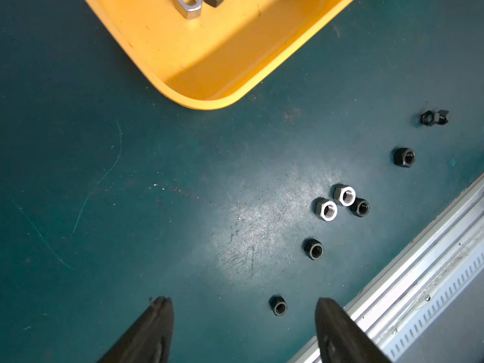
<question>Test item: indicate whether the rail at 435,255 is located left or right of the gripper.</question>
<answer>Right, as far as I can tell.</answer>
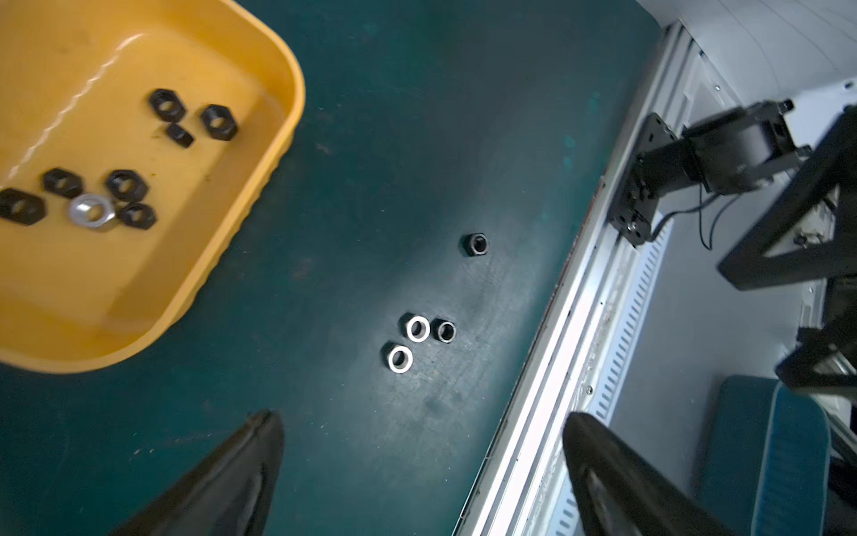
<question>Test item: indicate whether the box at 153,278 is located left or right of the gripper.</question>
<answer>Left, as far as I can tell.</answer>
